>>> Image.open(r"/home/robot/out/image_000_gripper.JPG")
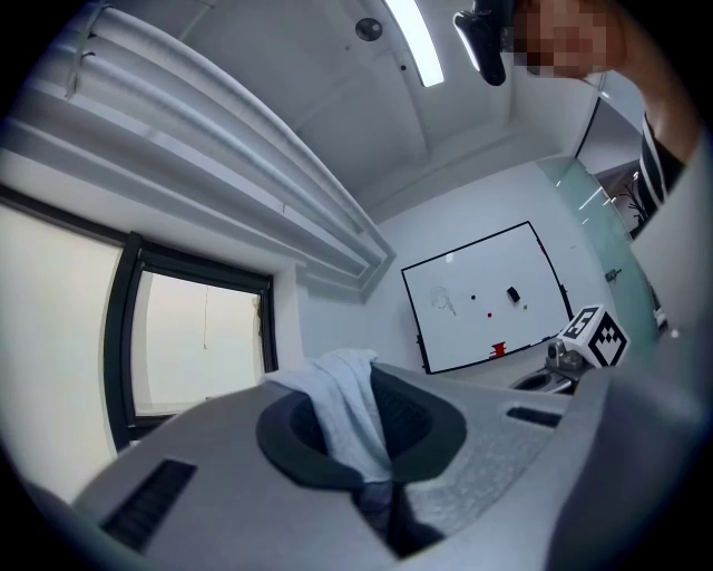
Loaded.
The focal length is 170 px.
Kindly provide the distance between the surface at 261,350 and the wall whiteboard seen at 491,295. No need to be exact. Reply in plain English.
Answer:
The segment joining the surface at 261,350 and the wall whiteboard seen at 491,295 has a length of 170 cm.
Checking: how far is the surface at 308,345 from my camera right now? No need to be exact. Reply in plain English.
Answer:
The picture puts the surface at 308,345 at a depth of 98 cm.
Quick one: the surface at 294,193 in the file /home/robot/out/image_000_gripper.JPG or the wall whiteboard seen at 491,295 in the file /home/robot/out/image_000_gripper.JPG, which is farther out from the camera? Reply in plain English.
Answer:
For the wall whiteboard seen at 491,295 in the file /home/robot/out/image_000_gripper.JPG versus the surface at 294,193 in the file /home/robot/out/image_000_gripper.JPG, the deeper object is the wall whiteboard seen at 491,295 in the file /home/robot/out/image_000_gripper.JPG.
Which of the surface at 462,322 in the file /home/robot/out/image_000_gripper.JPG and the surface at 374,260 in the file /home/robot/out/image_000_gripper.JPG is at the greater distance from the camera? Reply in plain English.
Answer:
When the surface at 462,322 in the file /home/robot/out/image_000_gripper.JPG and the surface at 374,260 in the file /home/robot/out/image_000_gripper.JPG are compared by camera distance, the farther is the surface at 374,260 in the file /home/robot/out/image_000_gripper.JPG.
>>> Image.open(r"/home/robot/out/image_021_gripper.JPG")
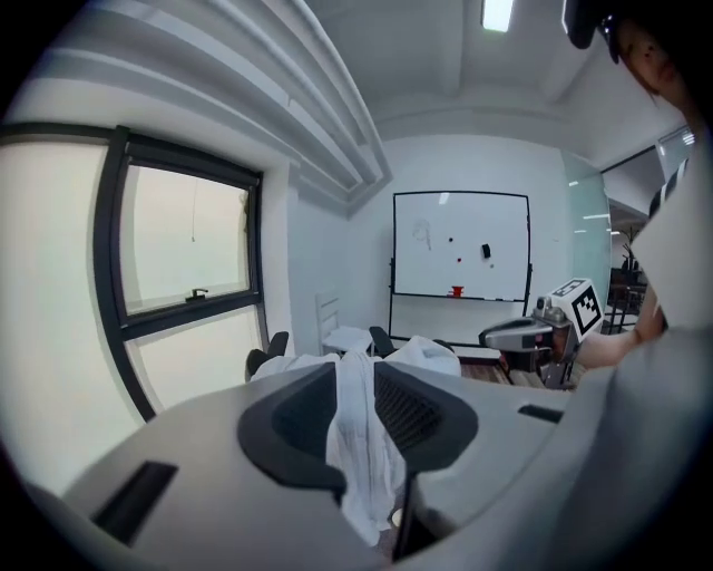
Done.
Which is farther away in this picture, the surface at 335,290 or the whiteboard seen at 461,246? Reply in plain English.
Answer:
Between the whiteboard seen at 461,246 and the surface at 335,290, the one that lies farther from the camera is the surface at 335,290.
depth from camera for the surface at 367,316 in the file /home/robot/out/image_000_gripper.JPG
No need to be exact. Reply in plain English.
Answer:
From the lens, the surface at 367,316 in the file /home/robot/out/image_000_gripper.JPG is about 191 cm away.
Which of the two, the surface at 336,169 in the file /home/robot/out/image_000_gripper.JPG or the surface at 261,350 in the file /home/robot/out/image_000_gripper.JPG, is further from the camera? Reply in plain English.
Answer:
When the surface at 336,169 in the file /home/robot/out/image_000_gripper.JPG and the surface at 261,350 in the file /home/robot/out/image_000_gripper.JPG are compared by camera distance, the farther is the surface at 336,169 in the file /home/robot/out/image_000_gripper.JPG.
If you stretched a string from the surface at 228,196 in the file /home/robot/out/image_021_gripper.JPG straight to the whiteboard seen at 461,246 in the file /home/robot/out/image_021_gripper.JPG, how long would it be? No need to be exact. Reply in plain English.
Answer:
The straight-line distance between the surface at 228,196 in the file /home/robot/out/image_021_gripper.JPG and the whiteboard seen at 461,246 in the file /home/robot/out/image_021_gripper.JPG is 177 cm.
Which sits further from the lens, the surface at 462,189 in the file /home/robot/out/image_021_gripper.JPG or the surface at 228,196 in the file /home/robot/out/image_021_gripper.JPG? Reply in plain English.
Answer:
Between the surface at 228,196 in the file /home/robot/out/image_021_gripper.JPG and the surface at 462,189 in the file /home/robot/out/image_021_gripper.JPG, the greater distance from the camera belongs to the surface at 462,189 in the file /home/robot/out/image_021_gripper.JPG.
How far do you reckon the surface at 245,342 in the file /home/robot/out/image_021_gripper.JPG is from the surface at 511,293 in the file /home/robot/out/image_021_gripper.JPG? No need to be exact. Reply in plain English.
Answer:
Taking depth into account, the surface at 245,342 in the file /home/robot/out/image_021_gripper.JPG and the surface at 511,293 in the file /home/robot/out/image_021_gripper.JPG are 218 cm apart.
